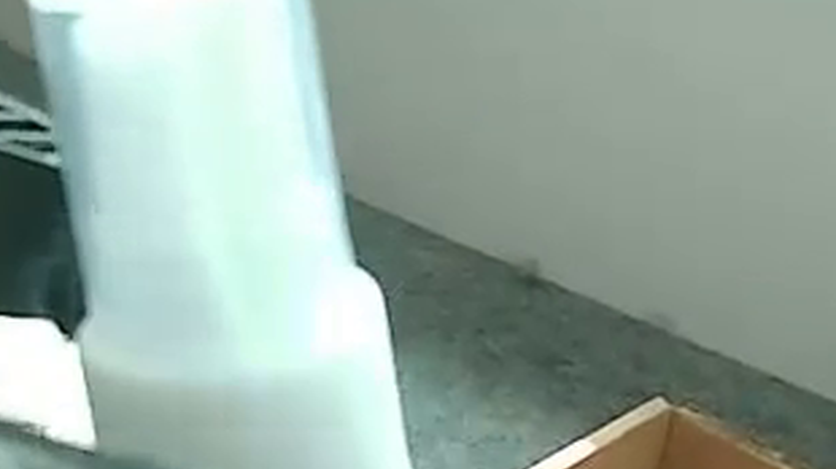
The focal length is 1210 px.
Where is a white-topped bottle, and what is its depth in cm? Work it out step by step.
Position in the image: (235, 343)
Opposite edges: (84, 270), (345, 228)
Apparent size = sqrt((345 - 84)^2 + (270 - 228)^2) = 264 px
True size ≈ 1.9 cm
Depth = focal length * true size / apparent size = 1210 * 1.9 / 264 = 8.7 cm
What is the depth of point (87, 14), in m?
0.076
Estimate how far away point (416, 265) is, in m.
0.545
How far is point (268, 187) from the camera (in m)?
0.081
